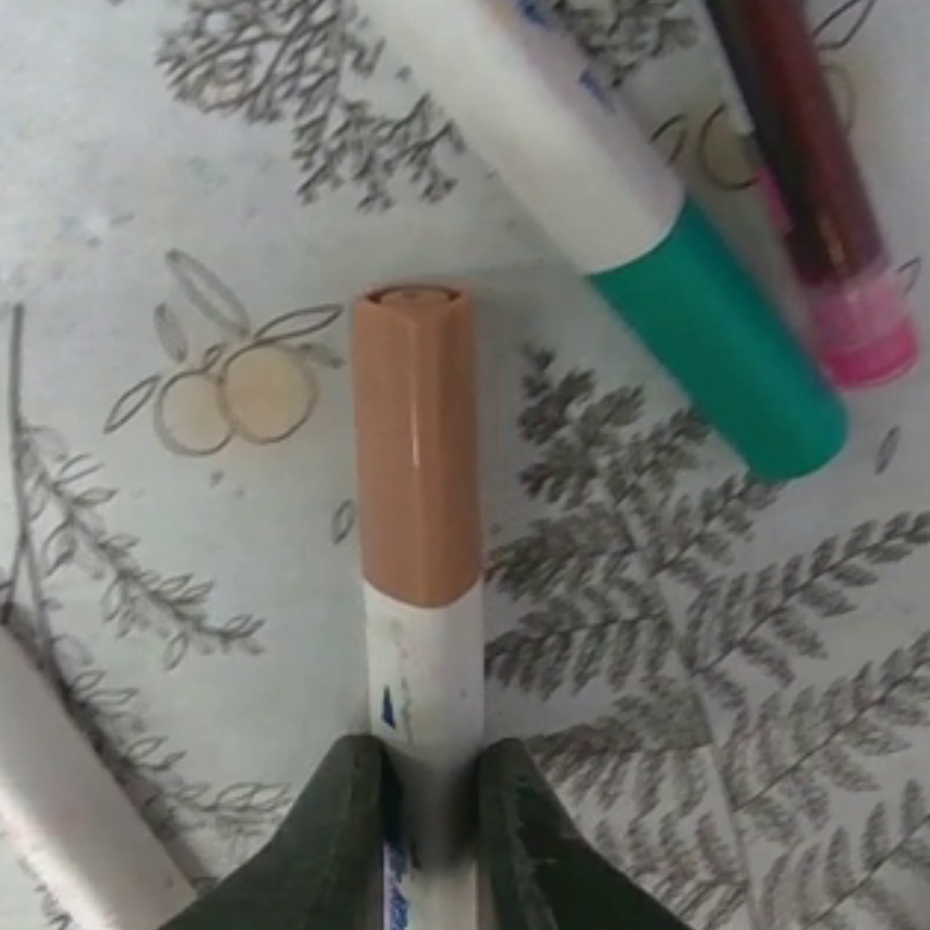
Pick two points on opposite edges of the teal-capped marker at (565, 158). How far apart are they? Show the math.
True size ~ 1.2 cm
Edge pixels: (516, 199), (621, 112)
Apparent size = sqrt((621 - 516)**2 + (199 - 112)**2) = 136 px
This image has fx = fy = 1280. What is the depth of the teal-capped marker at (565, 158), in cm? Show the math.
Distance = focal length * true size / apparent size = 1280 * 1.2 / 136 = 11.3 cm
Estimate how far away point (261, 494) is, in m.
0.135
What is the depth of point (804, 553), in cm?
14.7
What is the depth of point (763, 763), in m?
0.159
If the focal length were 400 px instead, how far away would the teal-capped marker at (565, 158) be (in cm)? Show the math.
Distance = focal length * true size / apparent size = 400 * 1.2 / 136 = 3.5 cm
